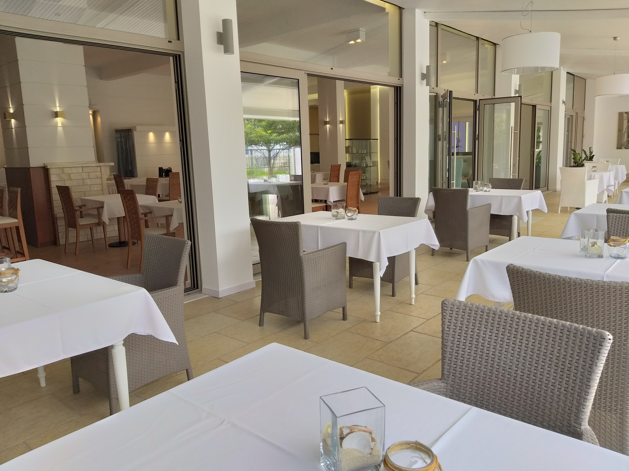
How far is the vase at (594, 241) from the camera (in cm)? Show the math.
Opposite edges: (592, 228), (592, 258)
True size ≈ 15.5 cm
Apparent size = 258 − 228 = 30 px
Focal length ≈ 470 px
Depth = focal length × true size / apparent size = 470 × 15.5 / 30 = 242.8 cm
